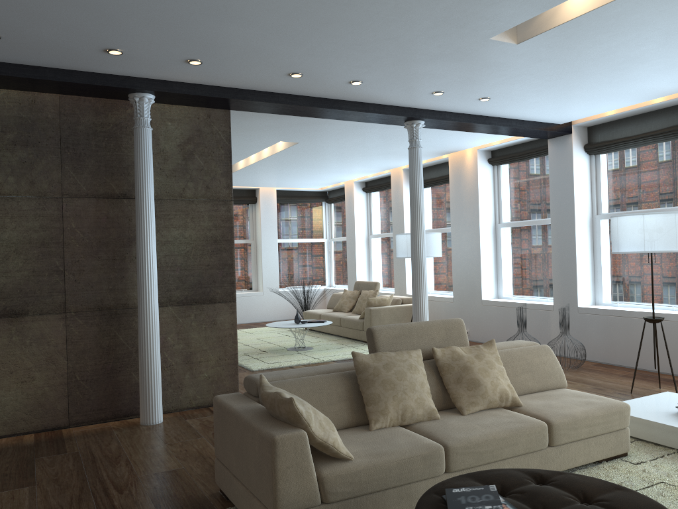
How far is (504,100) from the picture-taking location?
6162 mm

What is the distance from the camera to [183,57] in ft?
14.9

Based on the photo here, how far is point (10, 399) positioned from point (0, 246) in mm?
1277

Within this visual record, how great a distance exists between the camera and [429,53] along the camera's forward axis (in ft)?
15.2

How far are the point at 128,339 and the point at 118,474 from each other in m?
1.62

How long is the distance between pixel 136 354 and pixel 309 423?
3.04 meters

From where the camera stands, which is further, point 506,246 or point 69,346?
point 506,246

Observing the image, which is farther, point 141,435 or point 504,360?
point 141,435

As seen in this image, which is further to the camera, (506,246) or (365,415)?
(506,246)

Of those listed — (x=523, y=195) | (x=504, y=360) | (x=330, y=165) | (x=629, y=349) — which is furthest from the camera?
(x=330, y=165)

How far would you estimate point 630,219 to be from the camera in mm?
5464

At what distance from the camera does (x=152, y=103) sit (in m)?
5.26

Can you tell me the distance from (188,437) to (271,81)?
10.2 ft

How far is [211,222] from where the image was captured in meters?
5.72

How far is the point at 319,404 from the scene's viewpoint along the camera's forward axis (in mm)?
3467

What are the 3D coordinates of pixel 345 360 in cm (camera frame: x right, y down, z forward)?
(9, 144, 800)

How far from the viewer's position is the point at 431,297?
10223 mm

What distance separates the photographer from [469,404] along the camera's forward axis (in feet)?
12.2

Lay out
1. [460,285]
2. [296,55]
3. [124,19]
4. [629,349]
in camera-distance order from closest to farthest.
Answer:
[124,19] → [296,55] → [629,349] → [460,285]

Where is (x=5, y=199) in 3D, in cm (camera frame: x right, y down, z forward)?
(-278, -46, 490)

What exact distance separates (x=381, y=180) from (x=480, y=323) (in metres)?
4.14

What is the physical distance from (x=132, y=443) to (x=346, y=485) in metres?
2.43

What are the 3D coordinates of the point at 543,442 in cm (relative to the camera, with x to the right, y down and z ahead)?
(123, 113, 353)
